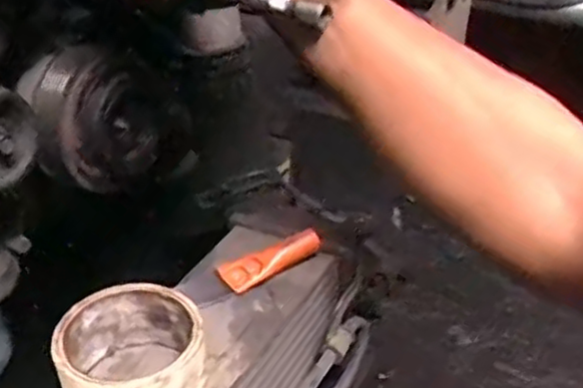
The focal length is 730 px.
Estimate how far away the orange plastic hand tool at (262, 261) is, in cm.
55.2
